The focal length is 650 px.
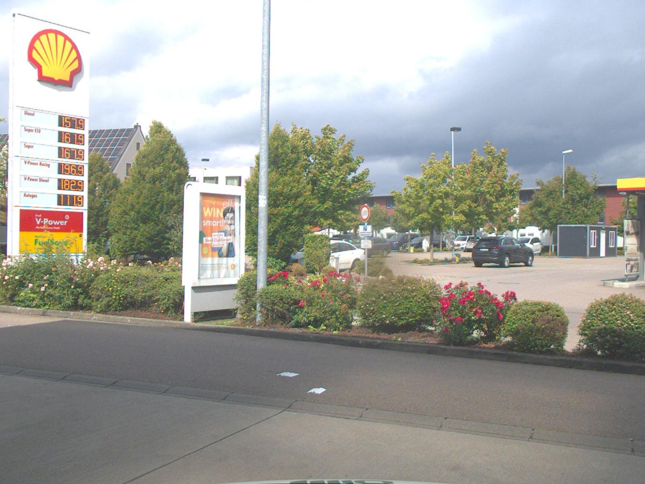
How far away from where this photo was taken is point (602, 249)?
51786 mm

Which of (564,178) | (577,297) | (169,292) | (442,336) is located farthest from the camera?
(564,178)

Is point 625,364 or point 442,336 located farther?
point 442,336

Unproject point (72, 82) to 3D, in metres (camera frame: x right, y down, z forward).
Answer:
(-6.76, -4.12, 17.43)

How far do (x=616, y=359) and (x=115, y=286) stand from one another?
368 inches

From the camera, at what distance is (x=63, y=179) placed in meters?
17.3

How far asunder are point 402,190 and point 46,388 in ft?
109

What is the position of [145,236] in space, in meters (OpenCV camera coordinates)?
(-8.69, -0.26, 31.79)

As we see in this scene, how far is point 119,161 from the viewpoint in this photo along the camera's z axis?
2995 inches

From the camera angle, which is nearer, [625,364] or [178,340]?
[625,364]

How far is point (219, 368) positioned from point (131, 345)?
90.7 inches

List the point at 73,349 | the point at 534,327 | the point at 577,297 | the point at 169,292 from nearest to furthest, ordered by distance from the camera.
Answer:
the point at 534,327 → the point at 73,349 → the point at 169,292 → the point at 577,297

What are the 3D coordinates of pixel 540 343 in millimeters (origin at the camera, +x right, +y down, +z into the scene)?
(2909, 1287, 8770)

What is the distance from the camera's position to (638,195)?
974 inches

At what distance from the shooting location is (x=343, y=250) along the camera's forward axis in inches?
1176

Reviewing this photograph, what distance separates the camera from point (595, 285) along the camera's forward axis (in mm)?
23555

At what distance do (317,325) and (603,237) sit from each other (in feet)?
150

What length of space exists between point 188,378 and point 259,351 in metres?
2.08

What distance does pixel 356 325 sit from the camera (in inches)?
437

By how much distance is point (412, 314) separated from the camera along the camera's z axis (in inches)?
403

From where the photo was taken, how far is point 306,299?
38.5 feet

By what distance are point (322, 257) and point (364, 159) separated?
26.0 ft

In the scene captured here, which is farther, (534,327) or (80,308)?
(80,308)
